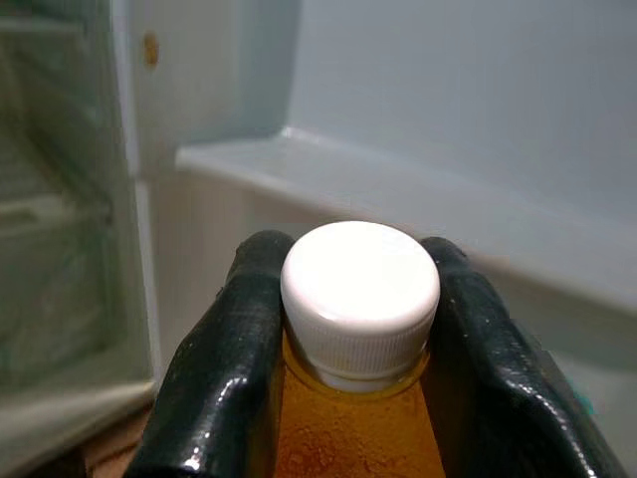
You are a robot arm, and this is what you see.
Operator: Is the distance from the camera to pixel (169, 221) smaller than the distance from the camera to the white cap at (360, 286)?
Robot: no
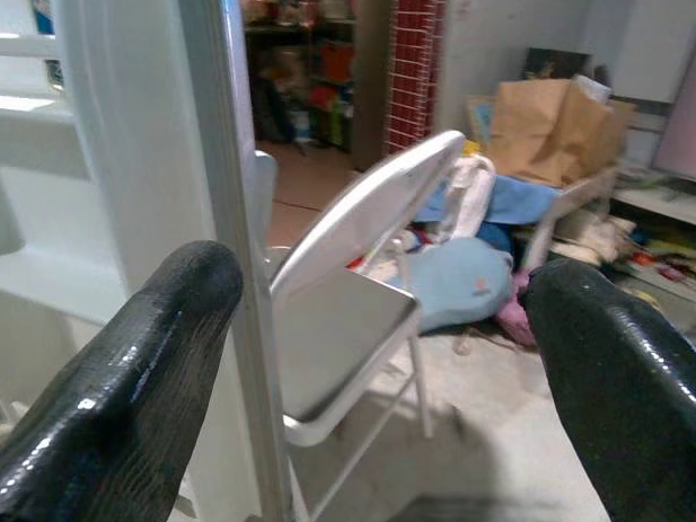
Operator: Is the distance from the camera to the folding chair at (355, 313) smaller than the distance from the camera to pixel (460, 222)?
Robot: yes
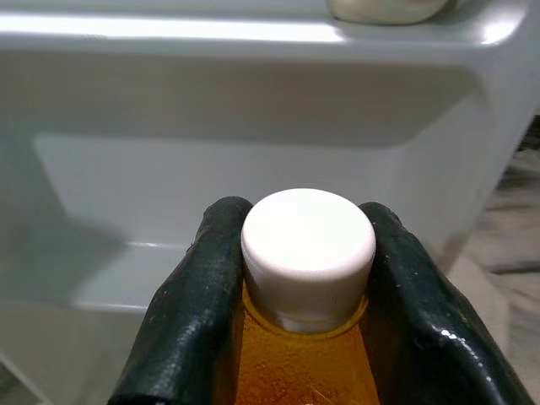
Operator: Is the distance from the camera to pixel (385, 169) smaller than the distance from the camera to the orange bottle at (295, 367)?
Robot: no
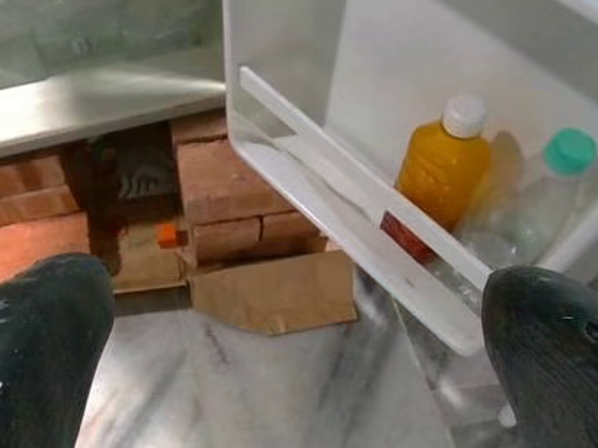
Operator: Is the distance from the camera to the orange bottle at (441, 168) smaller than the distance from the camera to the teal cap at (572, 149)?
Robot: no
